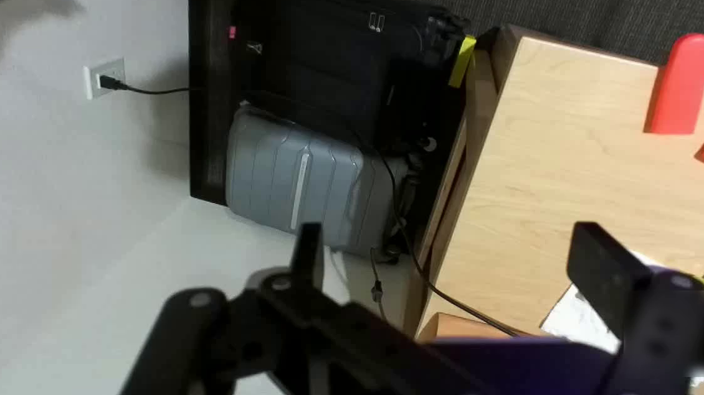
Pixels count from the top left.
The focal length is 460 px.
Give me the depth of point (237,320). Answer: 11.1 cm
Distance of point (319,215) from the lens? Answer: 133.8 cm
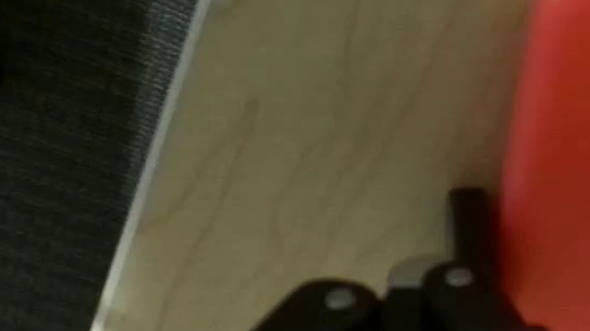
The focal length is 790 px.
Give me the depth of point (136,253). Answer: 18.0 cm
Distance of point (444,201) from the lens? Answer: 16.8 cm
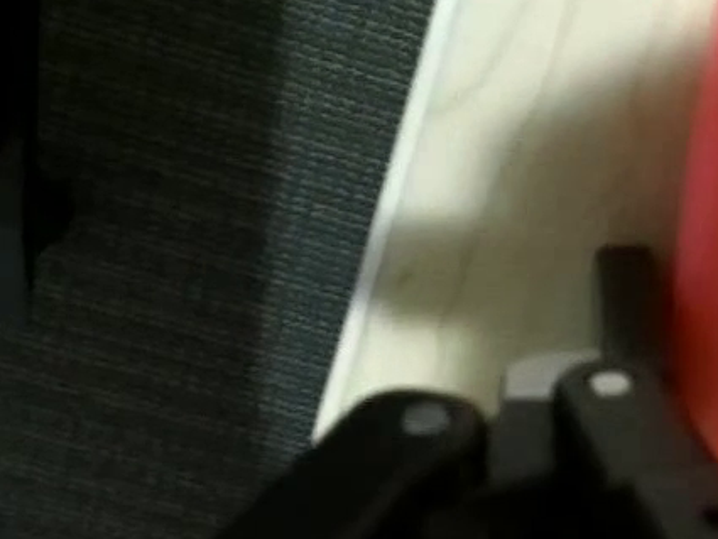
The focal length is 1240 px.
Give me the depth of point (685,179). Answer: 16.3 cm
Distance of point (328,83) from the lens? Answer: 100.3 cm
